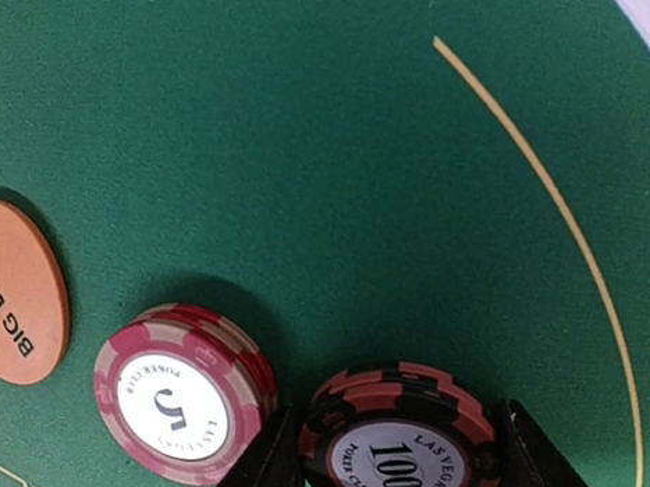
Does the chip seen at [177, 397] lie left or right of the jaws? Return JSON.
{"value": "left"}
